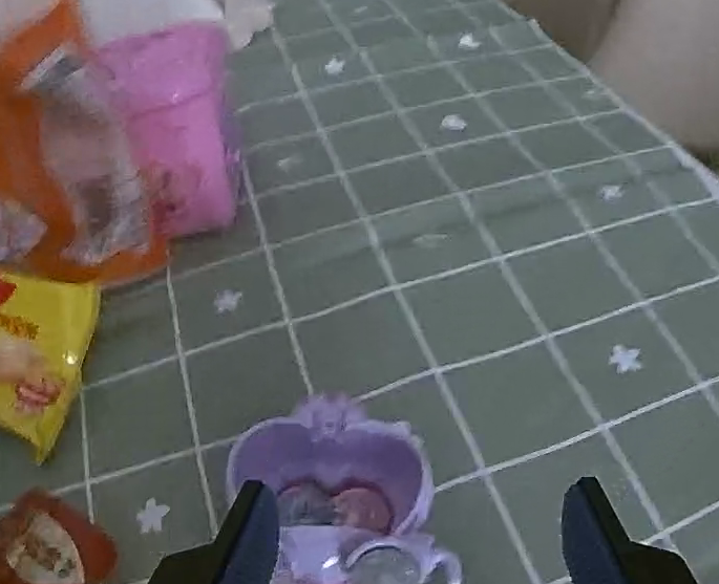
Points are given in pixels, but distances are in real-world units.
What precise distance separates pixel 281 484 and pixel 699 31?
0.806m

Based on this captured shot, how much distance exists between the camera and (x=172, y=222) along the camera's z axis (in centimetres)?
31.7

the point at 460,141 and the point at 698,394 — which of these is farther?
the point at 460,141

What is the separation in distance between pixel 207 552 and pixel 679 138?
92.2 centimetres

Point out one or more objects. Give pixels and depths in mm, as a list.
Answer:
- green checked cloth (523,217): 314 mm
- pink packet (176,133): 278 mm

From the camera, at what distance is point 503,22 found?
469 mm

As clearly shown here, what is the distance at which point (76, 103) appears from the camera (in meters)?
0.235

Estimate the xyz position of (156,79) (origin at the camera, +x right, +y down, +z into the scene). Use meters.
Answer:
(-0.090, -0.094, 0.267)

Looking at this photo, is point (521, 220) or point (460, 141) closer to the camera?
point (521, 220)

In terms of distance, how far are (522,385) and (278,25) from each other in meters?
0.384

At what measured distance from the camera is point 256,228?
0.330 m

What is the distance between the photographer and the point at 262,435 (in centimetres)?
20.7

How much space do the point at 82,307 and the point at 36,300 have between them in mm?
22

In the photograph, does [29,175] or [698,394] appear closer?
[698,394]

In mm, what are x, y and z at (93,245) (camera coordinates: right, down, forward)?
(-126, -23, 288)

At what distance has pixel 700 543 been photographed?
0.194 metres

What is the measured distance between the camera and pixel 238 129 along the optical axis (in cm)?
39.6

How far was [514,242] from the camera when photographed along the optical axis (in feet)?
0.995
